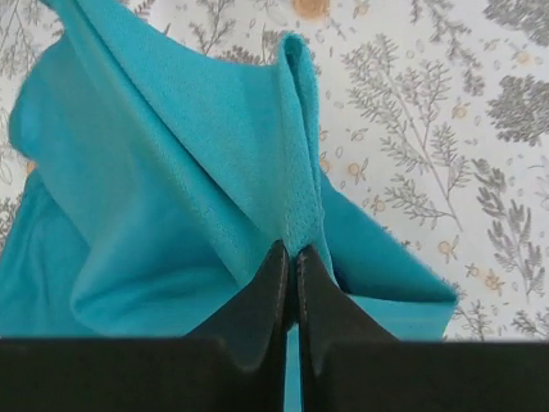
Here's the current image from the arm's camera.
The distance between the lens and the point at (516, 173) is 37.3 cm.
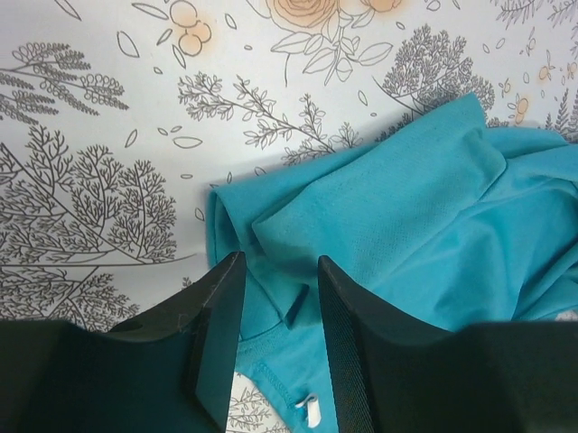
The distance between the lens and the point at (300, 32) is 14.5 cm.
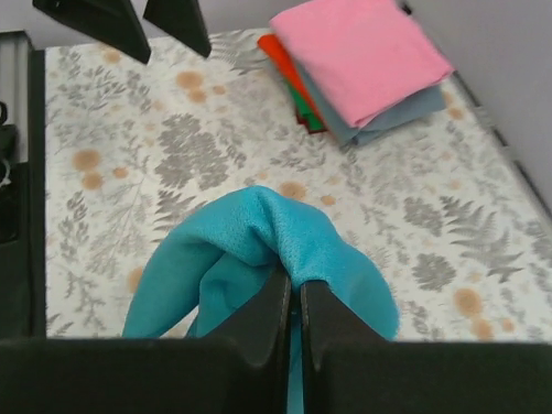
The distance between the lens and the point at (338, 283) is 12.5 cm.
